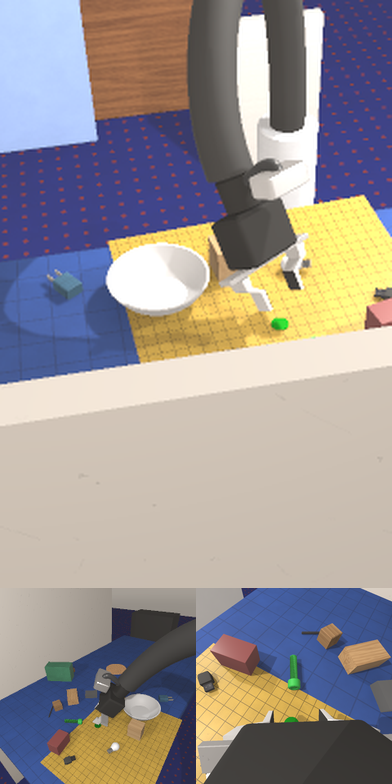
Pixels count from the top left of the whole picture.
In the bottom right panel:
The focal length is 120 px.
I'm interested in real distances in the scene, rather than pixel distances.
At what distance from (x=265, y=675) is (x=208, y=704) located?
90 mm

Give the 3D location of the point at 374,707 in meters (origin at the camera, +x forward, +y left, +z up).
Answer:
(0.192, -0.124, -0.034)

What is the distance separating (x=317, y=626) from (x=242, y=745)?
10.17 inches

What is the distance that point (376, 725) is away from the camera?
18.1 cm

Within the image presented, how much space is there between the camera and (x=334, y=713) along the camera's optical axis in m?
0.180

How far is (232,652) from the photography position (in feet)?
0.522

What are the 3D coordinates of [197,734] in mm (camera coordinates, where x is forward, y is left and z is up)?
(147, 123, -62)

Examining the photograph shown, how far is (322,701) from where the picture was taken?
0.185 meters

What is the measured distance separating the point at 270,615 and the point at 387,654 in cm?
22.7

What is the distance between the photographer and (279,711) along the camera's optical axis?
171mm

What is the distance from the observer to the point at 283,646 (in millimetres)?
219

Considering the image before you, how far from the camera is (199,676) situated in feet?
0.548

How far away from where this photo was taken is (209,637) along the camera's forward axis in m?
0.208

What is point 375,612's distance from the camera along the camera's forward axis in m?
0.288

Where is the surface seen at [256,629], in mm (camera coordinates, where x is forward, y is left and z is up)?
(228, 73, 109)
